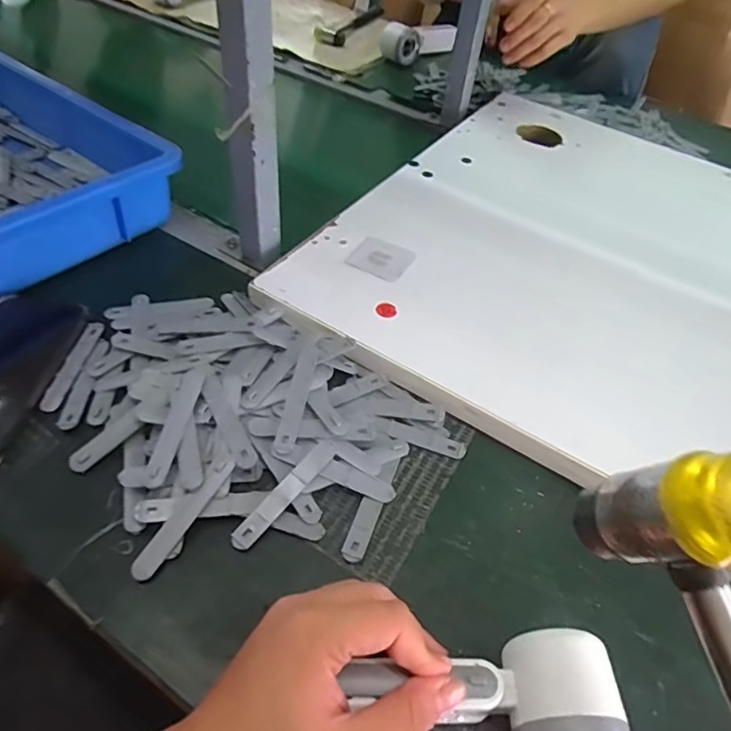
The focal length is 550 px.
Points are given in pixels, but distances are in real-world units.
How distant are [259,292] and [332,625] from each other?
319 millimetres

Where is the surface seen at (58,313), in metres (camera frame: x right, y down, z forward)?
(-0.303, -0.051, 0.546)

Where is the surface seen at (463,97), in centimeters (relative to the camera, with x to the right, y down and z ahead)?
(14.0, -38.1, 78.7)

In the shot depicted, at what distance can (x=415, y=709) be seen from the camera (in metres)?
0.268

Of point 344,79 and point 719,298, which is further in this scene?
point 344,79

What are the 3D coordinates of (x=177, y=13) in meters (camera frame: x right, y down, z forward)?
(-0.385, -0.723, 1.131)

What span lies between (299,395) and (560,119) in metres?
0.629

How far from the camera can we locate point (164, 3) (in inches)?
43.32

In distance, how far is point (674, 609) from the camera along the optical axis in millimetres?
367

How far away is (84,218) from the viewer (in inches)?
19.88

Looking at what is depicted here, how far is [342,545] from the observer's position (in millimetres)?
373

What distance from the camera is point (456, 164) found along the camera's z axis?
27.04 inches

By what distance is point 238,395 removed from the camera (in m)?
0.416

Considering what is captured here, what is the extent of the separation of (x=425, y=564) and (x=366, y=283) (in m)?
0.256

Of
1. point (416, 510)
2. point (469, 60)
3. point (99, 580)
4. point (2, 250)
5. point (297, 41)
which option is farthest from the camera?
point (297, 41)

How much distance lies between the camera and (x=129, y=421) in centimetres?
41.0

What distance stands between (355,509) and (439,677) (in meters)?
0.136

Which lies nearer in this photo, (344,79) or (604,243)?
(604,243)

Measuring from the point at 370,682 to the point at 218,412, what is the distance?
0.209m

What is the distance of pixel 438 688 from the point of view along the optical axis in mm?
276

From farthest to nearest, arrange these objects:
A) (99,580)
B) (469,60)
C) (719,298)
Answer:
(469,60), (719,298), (99,580)

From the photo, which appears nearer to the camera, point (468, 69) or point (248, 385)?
point (248, 385)

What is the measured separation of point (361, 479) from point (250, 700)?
169 millimetres
